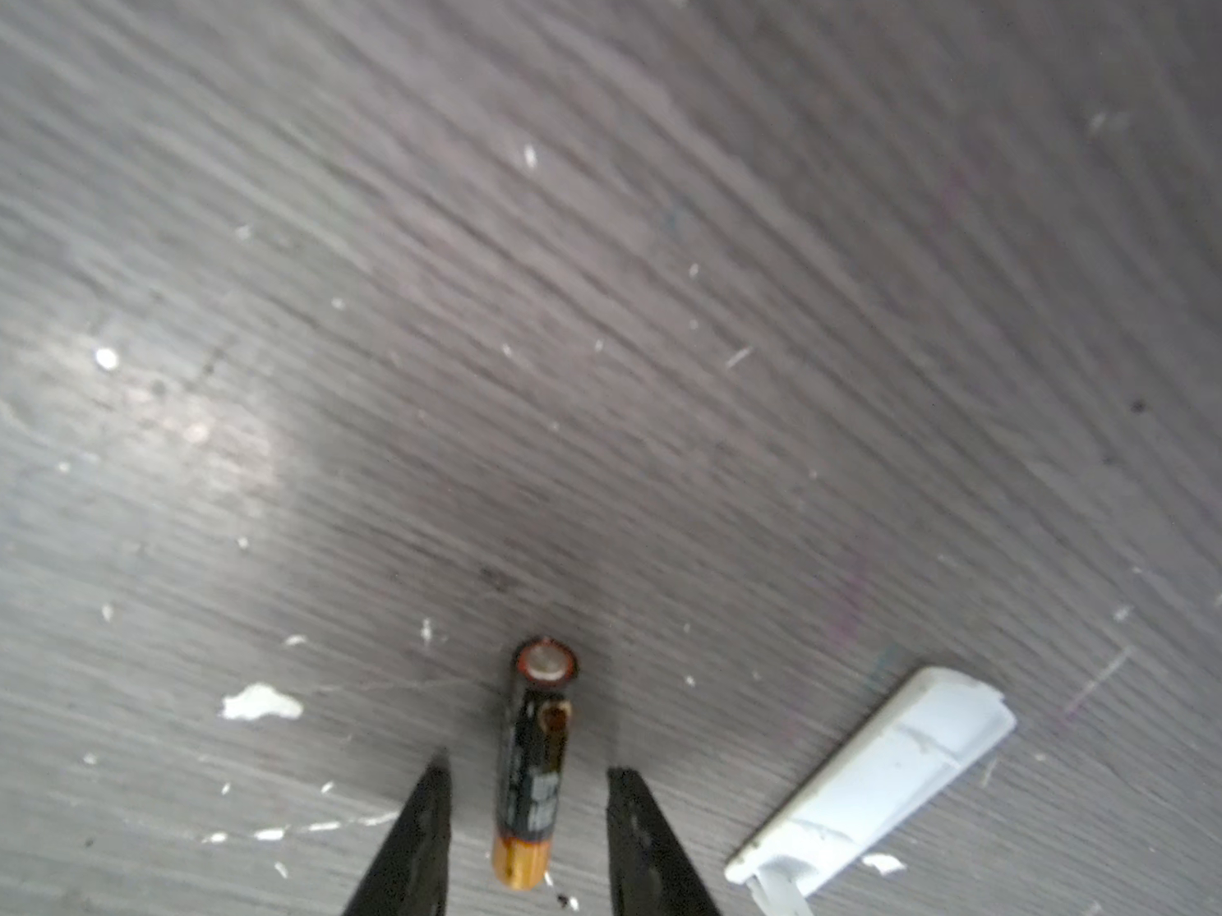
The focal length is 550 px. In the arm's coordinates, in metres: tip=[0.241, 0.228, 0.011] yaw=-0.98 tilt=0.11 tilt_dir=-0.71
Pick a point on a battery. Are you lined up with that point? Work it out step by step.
Battery: pixel (539, 710)
Going straight down, the gripper lands at: (527, 797)
Offset right in the picture ≈ 0.001 m
Offset up in the picture ≈ 0.022 m
Picture right, in the arm's axes = (cos(yaw), sin(yaw)) = (cos(-0.98), sin(-0.98)) = (0.557, -0.830)
Picture up, in the arm's axes = (-sin(yaw), cos(yaw)) = (0.830, 0.557)
Move = offset right · picture right + offset up · picture up = 0.001 · (0.557, -0.830) + 0.022 · (0.830, 0.557) = (0.019, 0.011) m
Goal = tip + move = (0.241, 0.228) + (0.019, 0.011) = (0.260, 0.239) m
Distance to move = √(0.019² + 0.011²) = 0.022 m
Lined up (within 0.02 m)? 0.022 ≥ 0.02, so no
